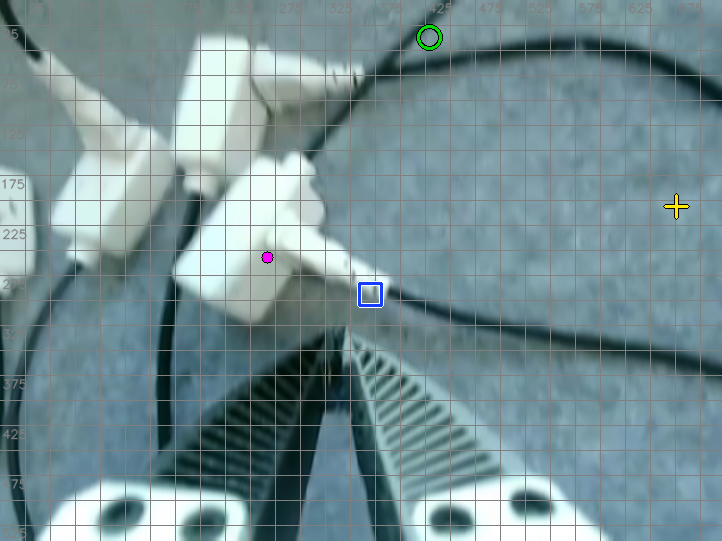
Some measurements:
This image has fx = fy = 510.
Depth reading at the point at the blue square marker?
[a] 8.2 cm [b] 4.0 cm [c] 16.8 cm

[c]

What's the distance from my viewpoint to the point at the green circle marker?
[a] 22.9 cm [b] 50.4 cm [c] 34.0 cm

[a]

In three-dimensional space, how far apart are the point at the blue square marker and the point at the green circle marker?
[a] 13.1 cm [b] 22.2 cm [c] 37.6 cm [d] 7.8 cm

[a]

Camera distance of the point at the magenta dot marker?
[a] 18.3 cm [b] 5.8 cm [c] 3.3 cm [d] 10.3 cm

[a]

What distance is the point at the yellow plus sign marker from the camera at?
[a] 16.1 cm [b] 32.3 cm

[a]

